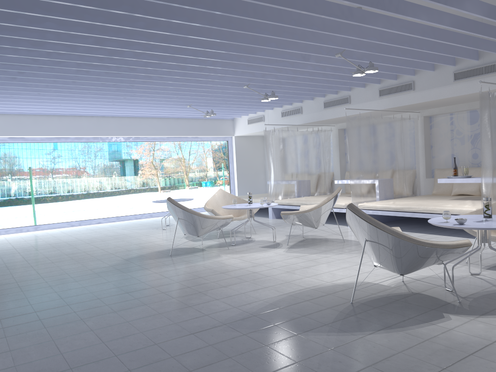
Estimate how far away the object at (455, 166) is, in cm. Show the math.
Opposite edges: (455, 157), (455, 176)
Physical span ≈ 29.6 cm
Span in pixels = 176 - 157 = 19 px
Focal length ≈ 430 px
Depth = focal length · physical span / span in pixels = 430 · 29.6 / 19 = 669.9 cm
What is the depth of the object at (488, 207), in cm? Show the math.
Opposite edges: (487, 196), (487, 218)
Physical span ≈ 17.6 cm
Span in pixels = 218 - 196 = 22 px
Depth = focal length · physical span / span in pixels = 430 · 17.6 / 22 = 344.0 cm
